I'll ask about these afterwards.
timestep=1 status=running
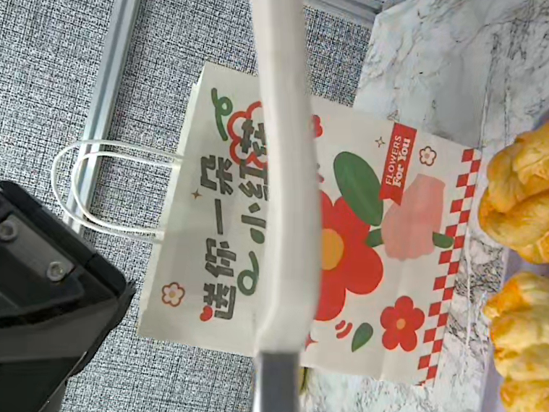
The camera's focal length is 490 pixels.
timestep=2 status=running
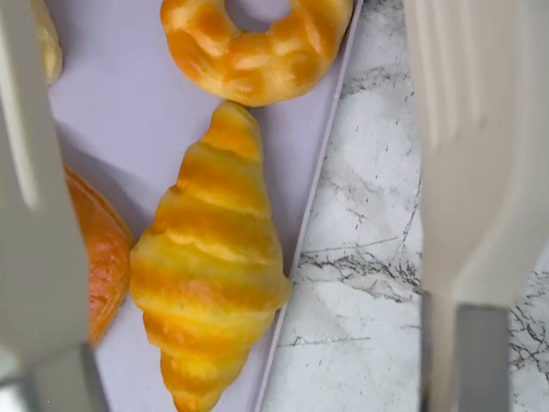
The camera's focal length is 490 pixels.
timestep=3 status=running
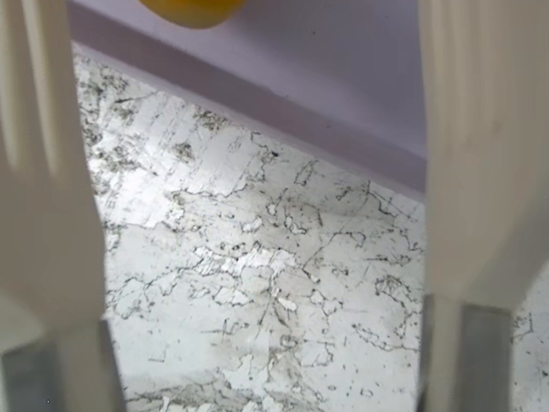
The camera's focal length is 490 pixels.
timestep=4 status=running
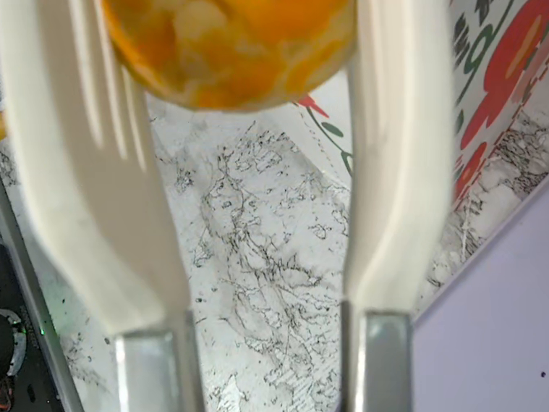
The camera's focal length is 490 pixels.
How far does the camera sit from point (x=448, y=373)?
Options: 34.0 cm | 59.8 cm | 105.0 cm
34.0 cm
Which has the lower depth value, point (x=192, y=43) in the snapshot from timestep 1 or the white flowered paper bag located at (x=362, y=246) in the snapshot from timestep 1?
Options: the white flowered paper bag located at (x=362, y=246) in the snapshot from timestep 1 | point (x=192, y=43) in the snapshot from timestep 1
the white flowered paper bag located at (x=362, y=246) in the snapshot from timestep 1
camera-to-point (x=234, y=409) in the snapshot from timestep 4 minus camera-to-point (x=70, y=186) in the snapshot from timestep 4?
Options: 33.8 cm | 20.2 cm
33.8 cm
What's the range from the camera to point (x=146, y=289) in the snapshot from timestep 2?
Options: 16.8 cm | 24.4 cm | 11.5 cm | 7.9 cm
24.4 cm
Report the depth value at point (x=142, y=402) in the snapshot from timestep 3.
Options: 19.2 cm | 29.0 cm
19.2 cm
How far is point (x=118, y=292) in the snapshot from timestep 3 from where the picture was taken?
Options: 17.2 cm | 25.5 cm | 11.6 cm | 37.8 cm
17.2 cm
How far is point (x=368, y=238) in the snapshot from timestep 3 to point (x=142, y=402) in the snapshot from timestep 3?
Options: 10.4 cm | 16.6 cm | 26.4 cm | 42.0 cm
10.4 cm
